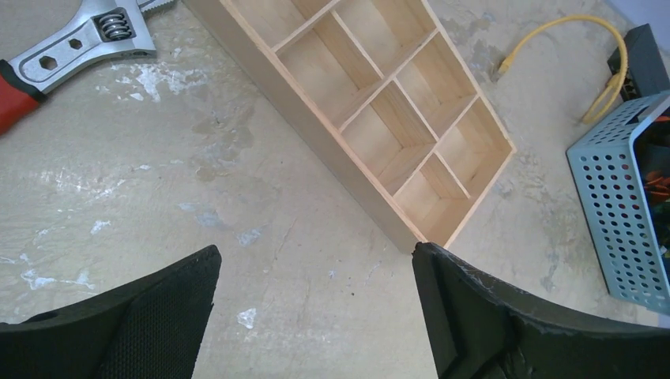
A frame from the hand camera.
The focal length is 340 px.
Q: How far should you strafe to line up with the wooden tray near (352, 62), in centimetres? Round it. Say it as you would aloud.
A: two centimetres right
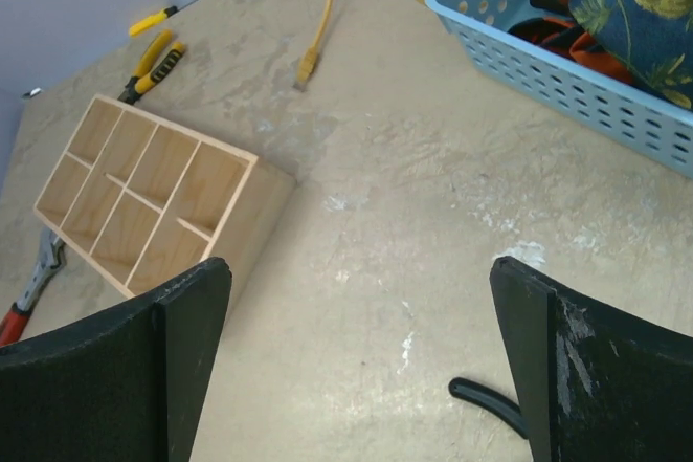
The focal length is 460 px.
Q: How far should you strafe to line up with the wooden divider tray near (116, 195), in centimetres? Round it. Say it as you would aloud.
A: twenty-six centimetres left
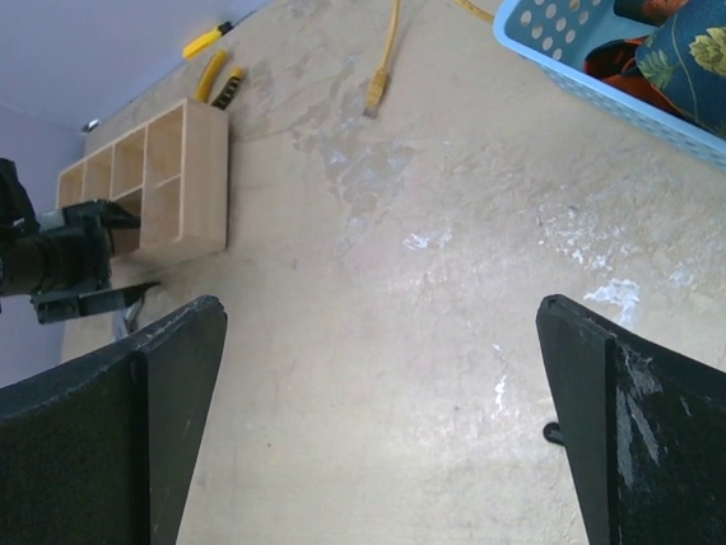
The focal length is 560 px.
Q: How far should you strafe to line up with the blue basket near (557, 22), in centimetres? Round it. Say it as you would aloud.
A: eleven centimetres right
